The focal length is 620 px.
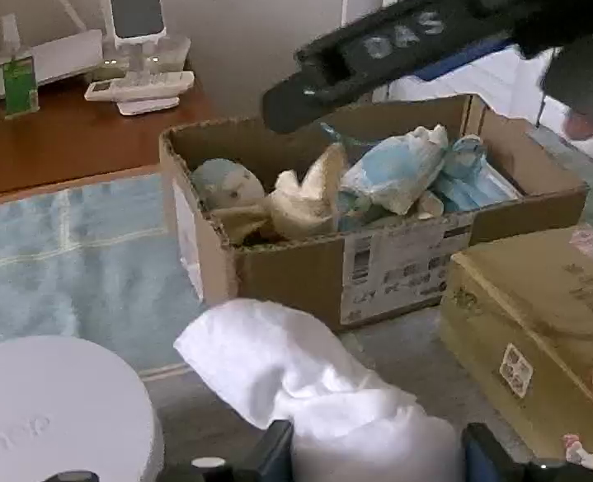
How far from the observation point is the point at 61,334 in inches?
12.77

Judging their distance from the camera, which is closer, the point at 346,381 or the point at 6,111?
the point at 346,381

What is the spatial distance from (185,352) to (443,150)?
25.9cm

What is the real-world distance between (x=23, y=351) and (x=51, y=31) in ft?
2.601

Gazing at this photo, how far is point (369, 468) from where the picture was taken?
123 millimetres

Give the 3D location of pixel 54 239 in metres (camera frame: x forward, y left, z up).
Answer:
(0.399, 0.165, 0.003)

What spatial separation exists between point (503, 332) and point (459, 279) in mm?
37

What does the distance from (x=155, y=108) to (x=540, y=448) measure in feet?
1.994

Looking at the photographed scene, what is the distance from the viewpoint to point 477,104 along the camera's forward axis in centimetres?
42.8

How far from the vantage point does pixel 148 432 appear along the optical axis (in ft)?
0.620

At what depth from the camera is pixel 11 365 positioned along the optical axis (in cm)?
21.1

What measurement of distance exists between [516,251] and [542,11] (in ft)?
0.532

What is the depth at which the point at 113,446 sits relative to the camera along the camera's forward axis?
184mm

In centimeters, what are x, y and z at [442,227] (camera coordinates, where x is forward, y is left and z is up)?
(30.5, -7.3, 0.7)

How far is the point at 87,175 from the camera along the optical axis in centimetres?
59.5

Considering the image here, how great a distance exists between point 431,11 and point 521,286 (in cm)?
15.5

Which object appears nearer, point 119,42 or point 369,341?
point 369,341

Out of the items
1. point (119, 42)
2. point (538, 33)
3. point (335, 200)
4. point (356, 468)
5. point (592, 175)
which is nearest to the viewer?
point (356, 468)

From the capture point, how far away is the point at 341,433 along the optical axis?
0.129 meters

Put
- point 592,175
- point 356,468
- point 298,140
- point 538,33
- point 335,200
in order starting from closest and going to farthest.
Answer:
point 356,468, point 538,33, point 335,200, point 298,140, point 592,175

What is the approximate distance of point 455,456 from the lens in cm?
12.5

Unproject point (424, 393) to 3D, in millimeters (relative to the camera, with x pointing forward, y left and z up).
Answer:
(290, -62, -74)

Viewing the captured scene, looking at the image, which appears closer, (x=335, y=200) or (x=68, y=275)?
(x=335, y=200)
